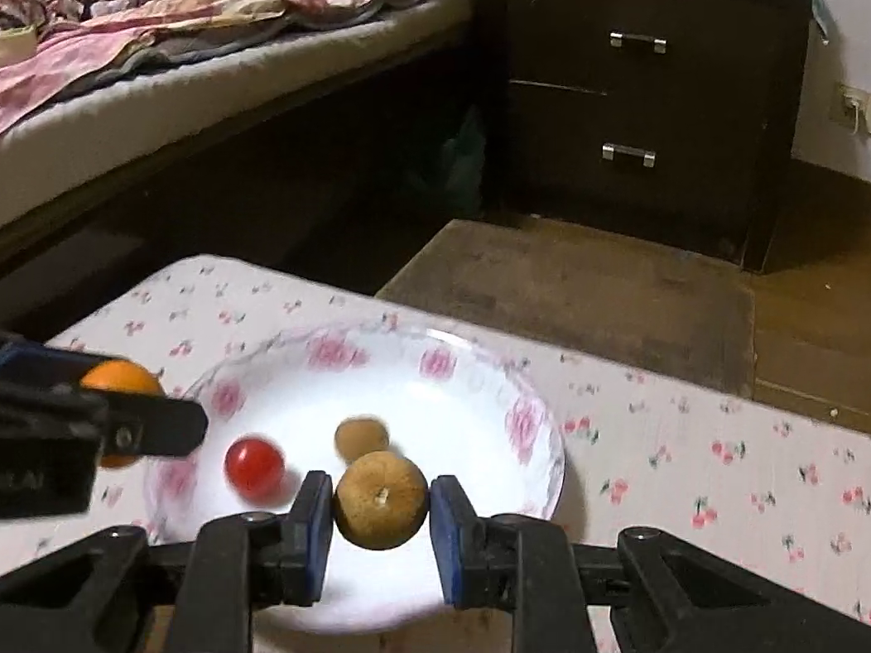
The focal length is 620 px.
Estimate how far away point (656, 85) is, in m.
0.831
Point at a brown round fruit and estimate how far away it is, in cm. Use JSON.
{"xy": [380, 501], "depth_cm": 13.8}
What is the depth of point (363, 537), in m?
0.137
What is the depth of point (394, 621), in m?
0.193
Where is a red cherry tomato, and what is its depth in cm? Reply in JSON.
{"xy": [252, 468], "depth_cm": 26.5}
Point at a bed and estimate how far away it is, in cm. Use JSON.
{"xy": [40, 84], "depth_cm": 37.5}
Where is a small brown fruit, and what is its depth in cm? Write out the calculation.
Location: (360, 436)
Opposite edges: (335, 446), (386, 427)
Size in pixels = √((386 − 335)² + (446 − 427)²) = 54 px
Physical size ≈ 2.5 cm
Depth = focal length × physical size / size in pixels = 620 × 2.5 / 54 = 28.7 cm
